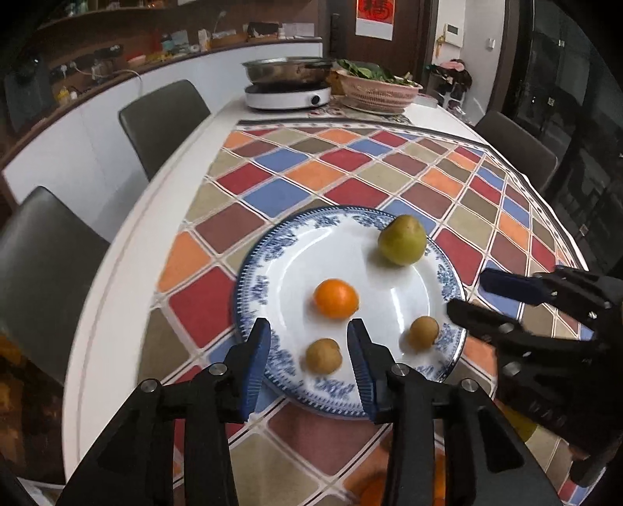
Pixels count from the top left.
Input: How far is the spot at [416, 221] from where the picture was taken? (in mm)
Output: Its depth is about 211 mm.
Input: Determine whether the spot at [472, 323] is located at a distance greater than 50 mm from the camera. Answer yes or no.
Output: yes
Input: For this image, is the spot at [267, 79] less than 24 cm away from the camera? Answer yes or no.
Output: no
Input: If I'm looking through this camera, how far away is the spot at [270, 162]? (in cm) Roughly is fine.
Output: Around 36 cm.
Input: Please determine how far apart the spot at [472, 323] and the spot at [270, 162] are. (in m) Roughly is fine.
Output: The distance is about 0.36 m.
